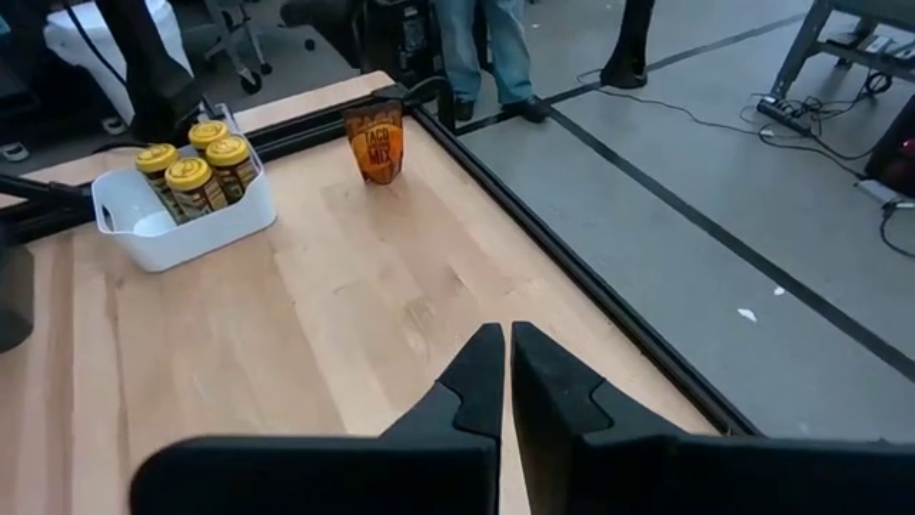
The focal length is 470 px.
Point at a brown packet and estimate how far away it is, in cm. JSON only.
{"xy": [376, 120], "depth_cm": 62.4}
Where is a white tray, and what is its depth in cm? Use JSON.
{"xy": [163, 243], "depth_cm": 56.3}
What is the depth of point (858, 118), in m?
2.238
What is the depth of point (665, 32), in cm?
298.8
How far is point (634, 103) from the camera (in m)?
2.414
